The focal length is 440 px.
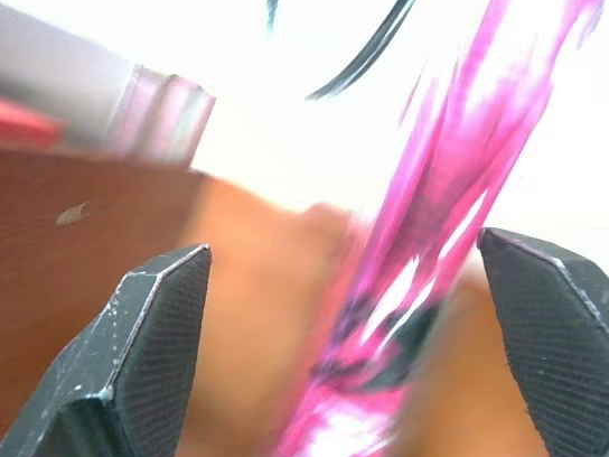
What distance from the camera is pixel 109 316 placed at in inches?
2.71

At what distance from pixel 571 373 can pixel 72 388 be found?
74mm

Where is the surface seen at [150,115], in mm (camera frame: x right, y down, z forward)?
(-80, -59, 231)

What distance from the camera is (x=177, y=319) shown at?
8.0 cm

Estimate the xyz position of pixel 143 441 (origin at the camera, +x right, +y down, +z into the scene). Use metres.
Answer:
(-0.024, 0.032, 0.066)

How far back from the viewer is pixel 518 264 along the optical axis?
8.7 cm

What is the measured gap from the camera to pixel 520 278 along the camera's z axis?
0.09 meters

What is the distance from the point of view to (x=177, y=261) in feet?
0.28

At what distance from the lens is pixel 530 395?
0.266 ft

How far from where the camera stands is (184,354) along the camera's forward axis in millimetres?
83

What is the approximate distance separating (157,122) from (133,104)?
0.03 m

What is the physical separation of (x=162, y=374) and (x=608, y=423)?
68mm

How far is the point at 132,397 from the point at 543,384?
6.8 cm

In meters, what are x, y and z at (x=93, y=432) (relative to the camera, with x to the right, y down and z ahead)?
(-0.028, 0.028, 0.059)

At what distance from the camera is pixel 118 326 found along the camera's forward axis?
2.63 inches

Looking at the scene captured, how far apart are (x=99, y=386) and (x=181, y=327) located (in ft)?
0.08

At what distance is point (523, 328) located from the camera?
0.275 ft
